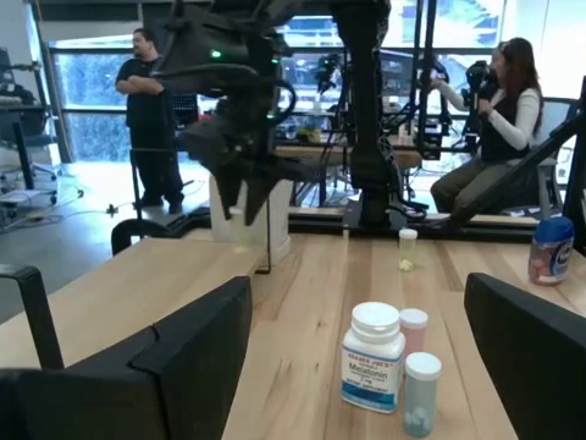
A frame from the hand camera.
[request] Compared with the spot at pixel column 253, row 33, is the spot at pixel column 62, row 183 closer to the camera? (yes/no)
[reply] No
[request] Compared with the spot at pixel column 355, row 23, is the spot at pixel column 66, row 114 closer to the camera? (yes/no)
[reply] No
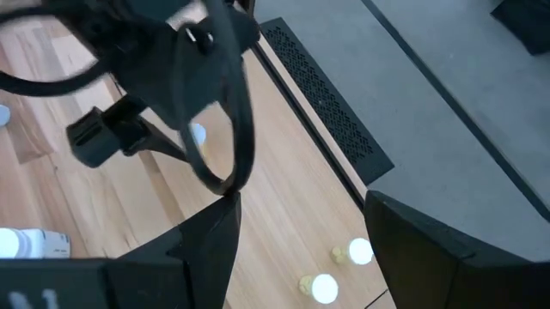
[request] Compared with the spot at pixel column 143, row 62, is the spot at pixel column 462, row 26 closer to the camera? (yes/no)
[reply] No
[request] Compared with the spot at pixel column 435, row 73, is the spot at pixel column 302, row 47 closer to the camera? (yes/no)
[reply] Yes
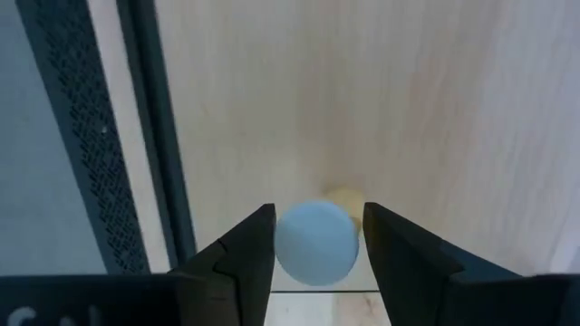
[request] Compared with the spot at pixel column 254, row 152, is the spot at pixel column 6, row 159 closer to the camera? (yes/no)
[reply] No
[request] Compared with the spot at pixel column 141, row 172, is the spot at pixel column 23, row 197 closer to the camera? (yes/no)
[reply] No
